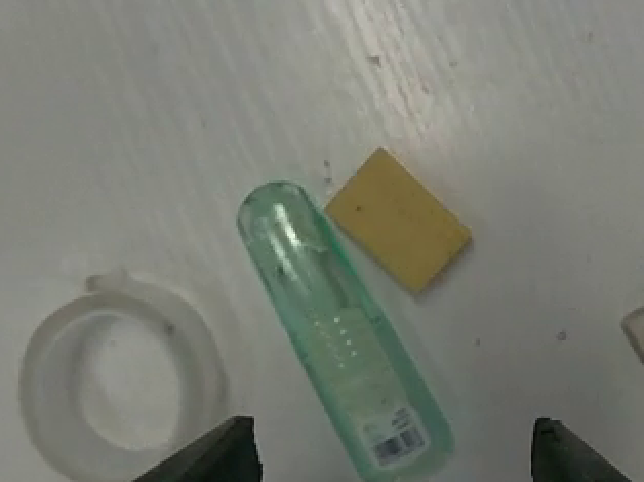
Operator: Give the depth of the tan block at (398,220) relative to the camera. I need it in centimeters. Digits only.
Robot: 20.5
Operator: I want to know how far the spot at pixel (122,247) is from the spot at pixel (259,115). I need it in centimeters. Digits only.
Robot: 5.1
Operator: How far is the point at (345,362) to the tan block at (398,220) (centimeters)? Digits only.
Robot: 4.0
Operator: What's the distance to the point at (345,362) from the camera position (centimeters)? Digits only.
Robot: 21.2
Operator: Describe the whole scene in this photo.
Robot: A long, translucent green object with a barcode label lies on a pale surface beside a flat yellowish-tan rectangular piece. A whitish translucent ring sits at the left, and a small part of another object shows at the right edge. Two dark gripper fingertips reach in from the bottom.
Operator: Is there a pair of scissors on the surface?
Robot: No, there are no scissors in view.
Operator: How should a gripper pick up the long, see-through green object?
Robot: Close the jaws gently across its narrow width, near the middle, so it doesn't slip or get crushed.
